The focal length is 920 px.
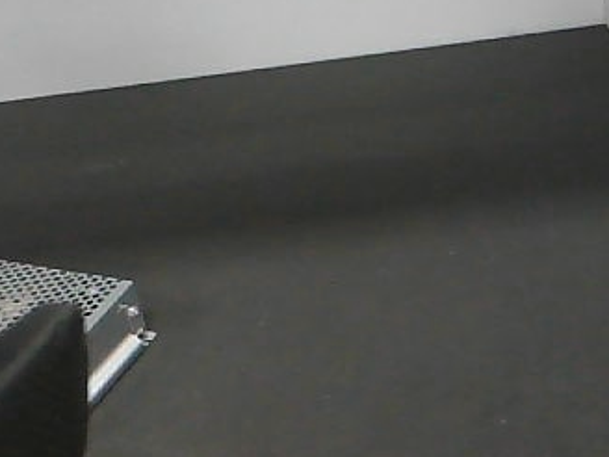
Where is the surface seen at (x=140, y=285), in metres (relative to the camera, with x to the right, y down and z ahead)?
(-0.108, 0.037, 0.625)

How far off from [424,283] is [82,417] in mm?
461

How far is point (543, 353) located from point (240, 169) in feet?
1.03

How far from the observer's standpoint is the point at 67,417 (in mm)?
116

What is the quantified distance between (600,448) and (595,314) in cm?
9.7

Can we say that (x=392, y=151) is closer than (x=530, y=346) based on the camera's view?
No

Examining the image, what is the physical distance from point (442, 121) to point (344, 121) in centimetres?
8.5

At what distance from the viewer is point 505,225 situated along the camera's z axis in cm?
60.7

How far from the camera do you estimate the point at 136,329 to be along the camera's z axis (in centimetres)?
56.7

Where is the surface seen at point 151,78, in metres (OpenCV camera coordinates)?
(-0.151, -0.148, 0.911)

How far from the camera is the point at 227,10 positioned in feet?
2.83

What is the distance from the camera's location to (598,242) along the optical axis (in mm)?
574

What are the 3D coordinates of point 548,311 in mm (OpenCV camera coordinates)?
(141, 48, 529)

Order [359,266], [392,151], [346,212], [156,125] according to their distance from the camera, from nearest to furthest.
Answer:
[359,266] → [346,212] → [392,151] → [156,125]

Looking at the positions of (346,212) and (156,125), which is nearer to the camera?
(346,212)

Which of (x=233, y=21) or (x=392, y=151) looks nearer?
(x=392, y=151)

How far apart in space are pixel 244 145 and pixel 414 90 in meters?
0.16

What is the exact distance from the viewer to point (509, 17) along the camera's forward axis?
859 mm

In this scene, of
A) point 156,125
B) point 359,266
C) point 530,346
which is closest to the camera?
point 530,346

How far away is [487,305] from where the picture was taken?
0.54 m

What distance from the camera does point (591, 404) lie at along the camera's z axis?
0.47 meters

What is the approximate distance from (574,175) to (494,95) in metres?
0.15

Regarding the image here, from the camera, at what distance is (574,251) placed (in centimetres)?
56.9
